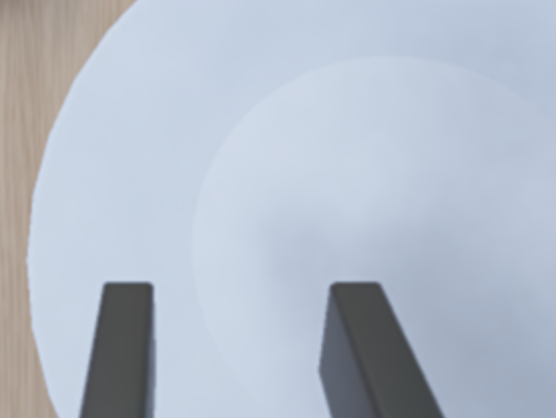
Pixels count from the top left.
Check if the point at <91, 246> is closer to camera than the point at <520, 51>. yes
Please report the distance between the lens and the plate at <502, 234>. Around 21.9 cm.
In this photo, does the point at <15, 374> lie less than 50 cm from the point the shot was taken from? yes
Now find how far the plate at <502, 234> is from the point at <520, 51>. Roughly 6.3 cm in a straight line.
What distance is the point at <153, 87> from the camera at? 20.7 cm or so.
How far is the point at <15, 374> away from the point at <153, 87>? roughly 10.8 cm
